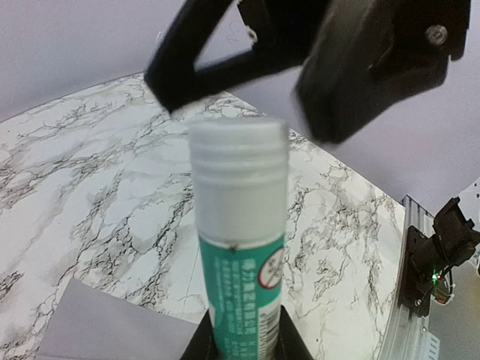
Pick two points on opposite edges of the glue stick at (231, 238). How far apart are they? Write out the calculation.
True span ≈ 1.6 cm
Edge pixels: (199, 238), (283, 238)
Span in pixels = 283 - 199 = 84 px
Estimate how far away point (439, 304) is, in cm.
32.6
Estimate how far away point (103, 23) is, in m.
0.416
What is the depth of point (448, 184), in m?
0.467
